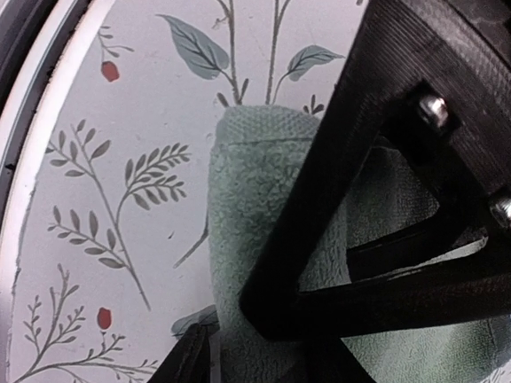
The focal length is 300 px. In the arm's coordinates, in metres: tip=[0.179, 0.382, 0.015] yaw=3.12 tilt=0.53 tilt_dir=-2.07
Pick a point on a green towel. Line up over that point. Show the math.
Green towel: pixel (263, 143)
Where the gripper would land: (257, 334)
Offset right in the picture ≈ -0.004 m
Offset up in the picture ≈ 0.060 m
Picture right, in the arm's axes = (cos(yaw), sin(yaw)) = (cos(3.12), sin(3.12)) = (-1.000, 0.022)
Picture up, in the arm's axes = (-sin(yaw), cos(yaw)) = (-0.022, -1.000)
Move = offset right × picture right + offset up × picture up = -0.004 × (-1.000, 0.022) + 0.060 × (-0.022, -1.000) = (0.003, -0.060) m
New position = tip + move = (0.179, 0.382) + (0.003, -0.060) = (0.182, 0.322) m
Length of the move = √(0.003² + (-0.060)²) = 0.060 m
Lined up already (within 0.02 m)? 0.060 ≥ 0.02, so no
